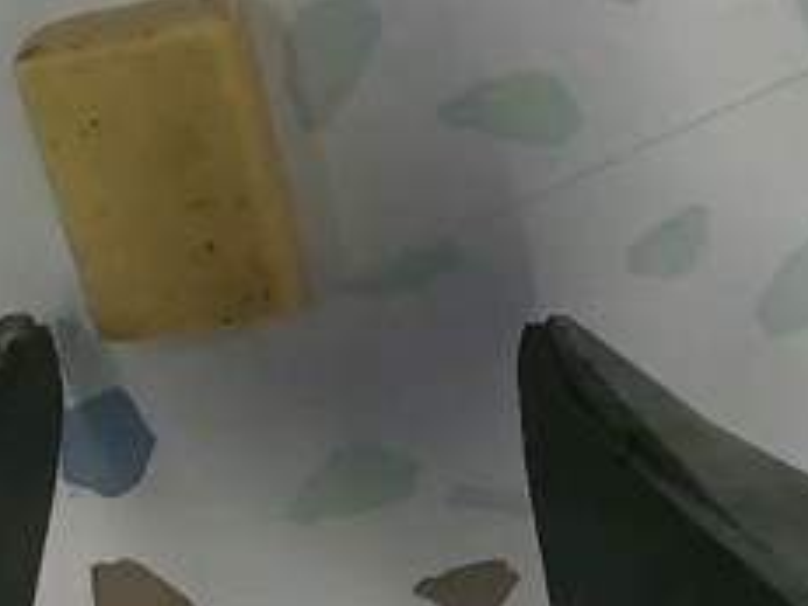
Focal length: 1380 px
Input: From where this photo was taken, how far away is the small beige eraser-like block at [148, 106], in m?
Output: 0.13 meters.
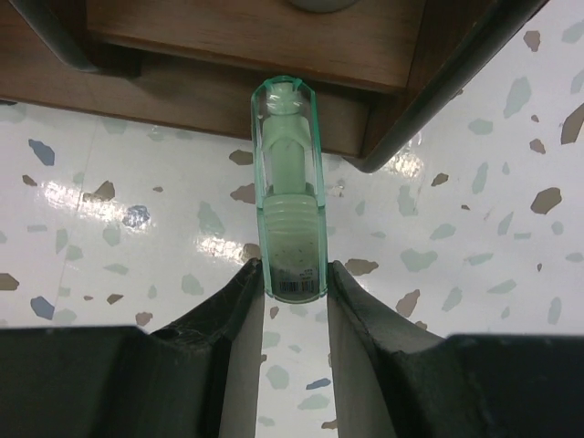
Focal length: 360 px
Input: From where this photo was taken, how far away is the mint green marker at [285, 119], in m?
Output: 0.11 meters.
